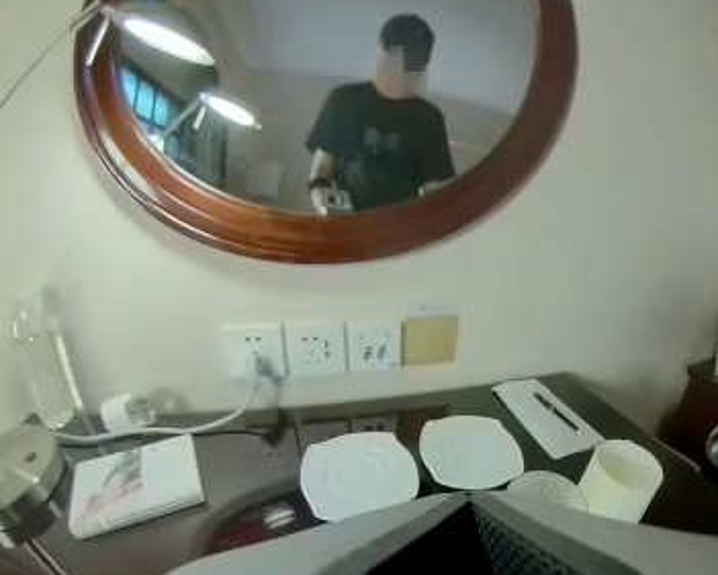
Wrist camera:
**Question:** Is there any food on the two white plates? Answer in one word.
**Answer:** No

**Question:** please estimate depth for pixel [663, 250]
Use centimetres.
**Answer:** 54.3

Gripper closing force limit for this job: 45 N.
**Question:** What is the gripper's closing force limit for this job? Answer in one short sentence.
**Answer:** The gripper's closing force limit is 45 N.

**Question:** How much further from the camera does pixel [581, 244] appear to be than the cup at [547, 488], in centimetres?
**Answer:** 30.4

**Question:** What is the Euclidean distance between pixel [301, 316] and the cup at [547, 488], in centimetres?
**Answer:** 41.1

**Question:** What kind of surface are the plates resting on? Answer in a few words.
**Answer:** A dark, glossy desktop

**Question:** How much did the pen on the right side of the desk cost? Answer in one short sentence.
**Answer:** The photo can't show how much the pen cost.

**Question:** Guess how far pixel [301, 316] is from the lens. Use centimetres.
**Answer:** 50.1

